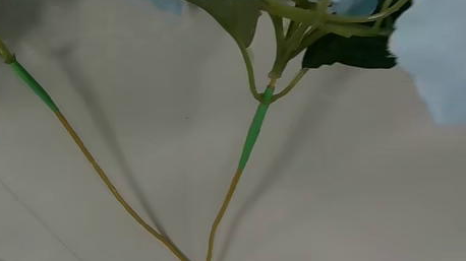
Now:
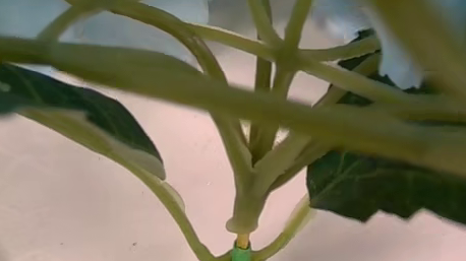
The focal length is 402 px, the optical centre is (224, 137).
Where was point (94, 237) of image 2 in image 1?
[163, 111]
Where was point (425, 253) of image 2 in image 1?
[364, 123]
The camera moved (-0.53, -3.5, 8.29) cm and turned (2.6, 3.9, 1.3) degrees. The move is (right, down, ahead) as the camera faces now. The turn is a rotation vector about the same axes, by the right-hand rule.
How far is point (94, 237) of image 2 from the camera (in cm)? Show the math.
Same point in image 1: (163, 111)
Lens distortion: small
With the camera's turn undone = (163, 111) rotated by (-2.6, -3.9, -1.3) degrees = (134, 131)
Parallax in y = 131 - 237 = -106 px
Pixels from centre = 131 - 137 = -6 px
Depth = (focal length × move down - pixels from centre × move ahead) / parallax = (402 × (-3.5) - (-6) × 8.29) / (-106) = (-1407 - (-49.74)) / (-106) = -1357.26 / (-106) = 12.8 cm
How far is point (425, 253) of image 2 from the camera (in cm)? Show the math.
Same point in image 1: (364, 123)
Lens distortion: small
With the camera's turn undone = (364, 123) rotated by (-2.6, -3.9, -1.3) degrees = (334, 139)
Parallax in y = 139 - 253 = -114 px
Pixels from centre = 139 - 137 = 2 px
Depth = (focal length × move down - pixels from centre × move ahead) / parallax = (402 × (-3.5) - 2 × 8.29) / (-114) = (-1407 - 16.58) / (-114) = -1423.58 / (-114) = 12.5 cm
